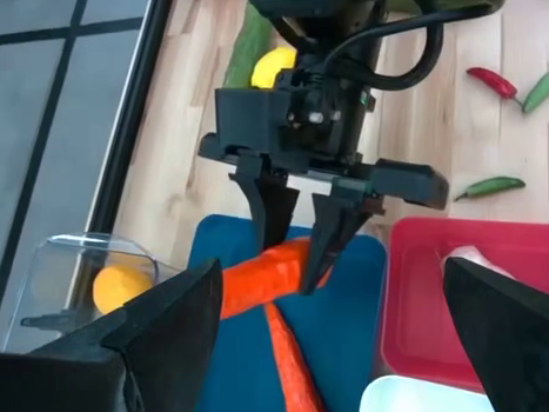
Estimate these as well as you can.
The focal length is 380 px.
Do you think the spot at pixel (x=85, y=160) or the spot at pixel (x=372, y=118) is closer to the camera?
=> That's the spot at pixel (x=372, y=118).
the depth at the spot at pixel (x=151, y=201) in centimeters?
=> 49.4 cm.
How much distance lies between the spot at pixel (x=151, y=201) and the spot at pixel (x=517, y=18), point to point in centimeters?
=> Close to 47.6 cm.
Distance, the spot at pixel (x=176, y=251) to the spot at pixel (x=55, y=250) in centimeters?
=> Straight line: 12.3 cm.
